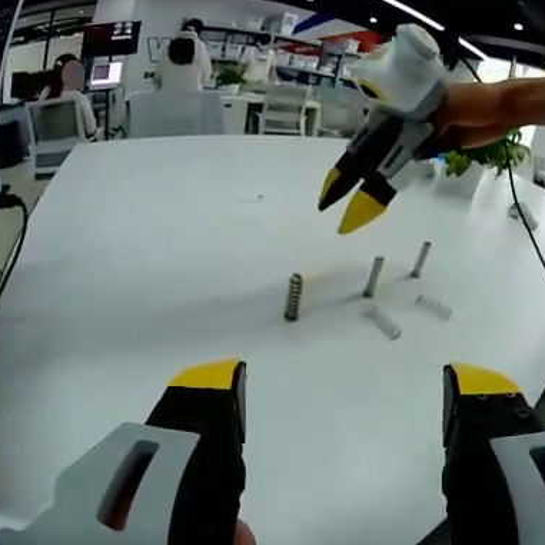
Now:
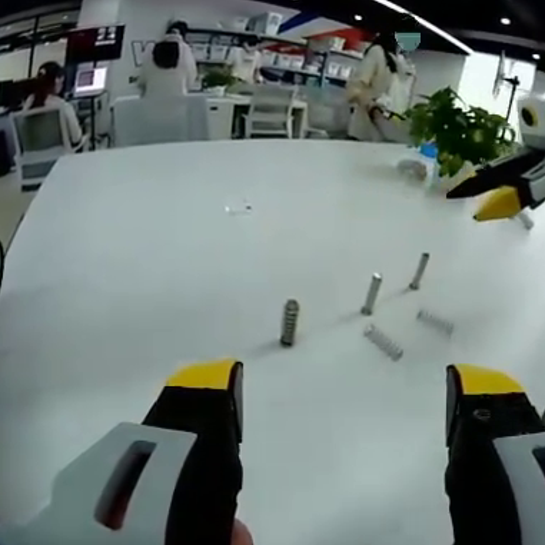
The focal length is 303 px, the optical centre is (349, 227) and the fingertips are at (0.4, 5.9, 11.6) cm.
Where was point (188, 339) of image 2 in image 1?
[195, 314]
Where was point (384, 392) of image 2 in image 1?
[381, 368]
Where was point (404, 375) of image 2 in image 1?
[402, 354]
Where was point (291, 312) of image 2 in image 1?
[295, 285]
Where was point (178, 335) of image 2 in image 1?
[186, 310]
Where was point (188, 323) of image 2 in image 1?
[196, 299]
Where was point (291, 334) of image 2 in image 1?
[295, 308]
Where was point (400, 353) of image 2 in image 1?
[398, 333]
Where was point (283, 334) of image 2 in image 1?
[288, 308]
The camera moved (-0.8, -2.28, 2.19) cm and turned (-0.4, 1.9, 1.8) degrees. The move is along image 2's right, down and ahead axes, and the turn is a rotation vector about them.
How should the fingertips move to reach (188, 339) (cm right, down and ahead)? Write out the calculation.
Match in image 1: (195, 314)
Lens distortion: too large to triangulate
Estimated depth ≈ 26.9 cm
Right of the camera ≈ -16.9 cm
Down from the camera ≈ 11.7 cm
Offset = (right, down, depth) − fingertips = (-16.9, 11.7, 26.9) − (0.4, 5.9, 11.6) = (-17.3, 5.8, 15.3) cm
Between the fingers? no
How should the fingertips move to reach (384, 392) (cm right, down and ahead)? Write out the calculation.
Match in image 1: (381, 368)
Lens distortion: too large to triangulate
Estimated depth ≈ 26.6 cm
Right of the camera ≈ 3.4 cm
Down from the camera ≈ 16.3 cm
Offset = (right, down, depth) − fingertips = (3.4, 16.3, 26.6) − (0.4, 5.9, 11.6) = (3.0, 10.4, 15.0) cm
Between the fingers? no
